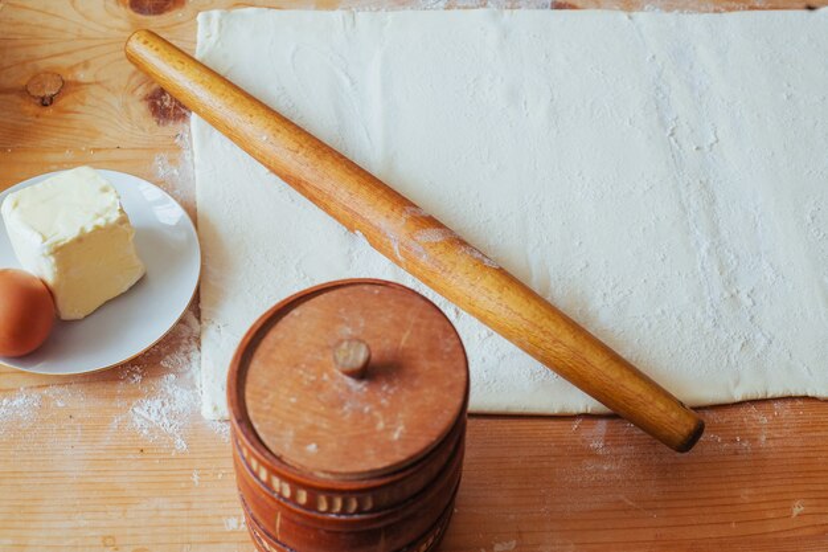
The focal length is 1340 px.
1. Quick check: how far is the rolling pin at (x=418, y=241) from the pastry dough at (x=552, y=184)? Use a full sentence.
The distance of the rolling pin at (x=418, y=241) from the pastry dough at (x=552, y=184) is about 11.5 centimeters.
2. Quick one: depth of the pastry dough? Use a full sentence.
The camera is separated from the pastry dough by 74.5 centimeters.
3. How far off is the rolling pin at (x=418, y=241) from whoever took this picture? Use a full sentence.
The camera is separated from the rolling pin at (x=418, y=241) by 66.4 centimeters.
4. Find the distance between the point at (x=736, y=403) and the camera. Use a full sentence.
The camera sees the point at (x=736, y=403) at a depth of 67.6 centimeters.
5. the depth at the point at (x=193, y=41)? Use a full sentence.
The image puts the point at (x=193, y=41) at a depth of 81.0 centimeters.
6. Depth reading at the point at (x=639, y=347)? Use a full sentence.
The z-distance from the camera to the point at (x=639, y=347) is 68.8 centimeters.
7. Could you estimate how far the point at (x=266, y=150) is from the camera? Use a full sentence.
The camera depth at the point at (x=266, y=150) is 70.9 centimeters.
